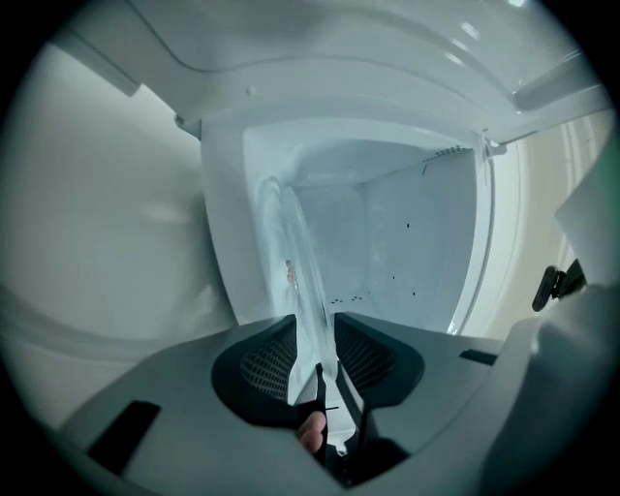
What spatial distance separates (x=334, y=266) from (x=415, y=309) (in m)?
0.191

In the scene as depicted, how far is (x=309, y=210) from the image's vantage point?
30.9cm

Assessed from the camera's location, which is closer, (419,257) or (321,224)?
(419,257)

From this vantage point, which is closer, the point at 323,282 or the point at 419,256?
the point at 419,256

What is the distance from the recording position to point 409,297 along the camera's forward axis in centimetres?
21.2

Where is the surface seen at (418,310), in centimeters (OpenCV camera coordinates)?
(16.6, 10.2, 18.8)

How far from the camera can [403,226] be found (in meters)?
0.216

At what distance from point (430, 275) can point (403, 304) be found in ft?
0.287

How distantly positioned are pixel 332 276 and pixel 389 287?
13.3 centimetres

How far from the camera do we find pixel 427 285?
0.567 feet

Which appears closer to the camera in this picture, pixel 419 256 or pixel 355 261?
pixel 419 256

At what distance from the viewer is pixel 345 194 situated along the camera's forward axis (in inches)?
12.13

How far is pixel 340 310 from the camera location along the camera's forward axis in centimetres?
33.8

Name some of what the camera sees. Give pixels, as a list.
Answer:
- clear glass turntable plate (296, 261)

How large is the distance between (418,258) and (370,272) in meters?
0.156

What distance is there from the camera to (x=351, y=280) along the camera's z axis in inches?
13.88

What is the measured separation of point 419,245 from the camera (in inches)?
7.32

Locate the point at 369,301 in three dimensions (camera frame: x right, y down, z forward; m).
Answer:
(0.142, 0.142, 0.339)
